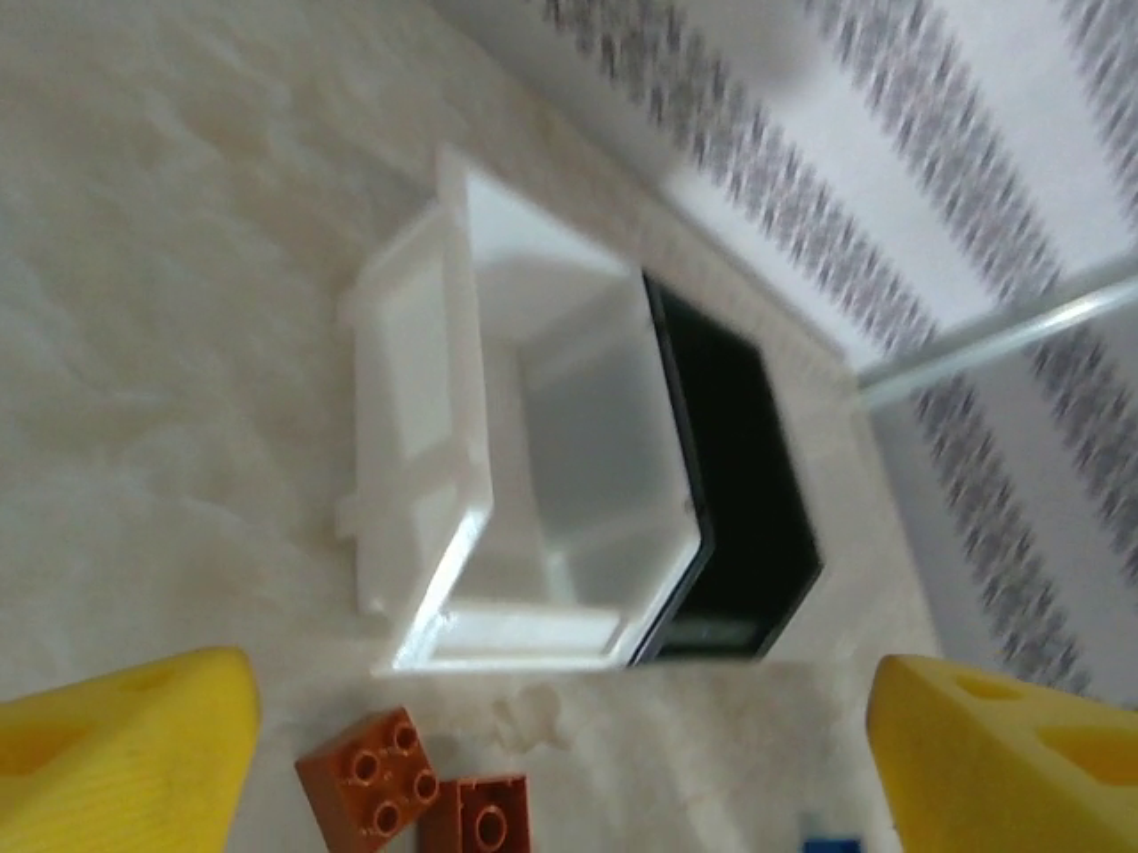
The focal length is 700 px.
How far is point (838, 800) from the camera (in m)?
0.447
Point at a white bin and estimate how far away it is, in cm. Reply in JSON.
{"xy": [520, 516], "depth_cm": 32.7}
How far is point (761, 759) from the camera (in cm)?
40.1
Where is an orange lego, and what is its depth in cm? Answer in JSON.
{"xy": [368, 781], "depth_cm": 20.4}
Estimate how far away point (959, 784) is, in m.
0.074
